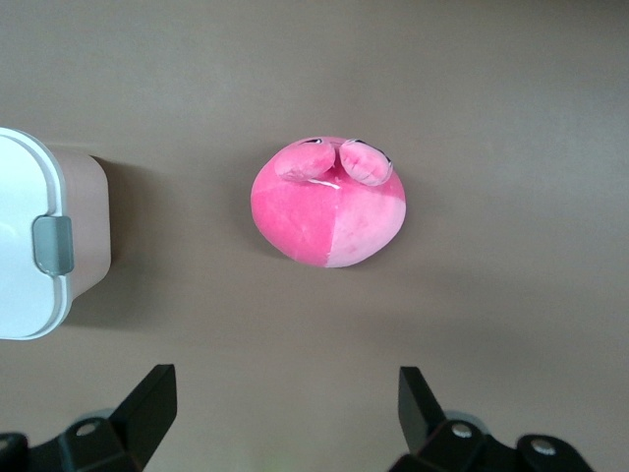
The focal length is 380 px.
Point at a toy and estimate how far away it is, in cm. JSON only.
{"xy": [328, 201], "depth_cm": 39.7}
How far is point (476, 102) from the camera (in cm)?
50.4
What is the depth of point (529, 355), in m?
0.57
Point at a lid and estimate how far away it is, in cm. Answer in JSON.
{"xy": [35, 230], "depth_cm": 36.4}
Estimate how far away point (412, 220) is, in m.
0.54
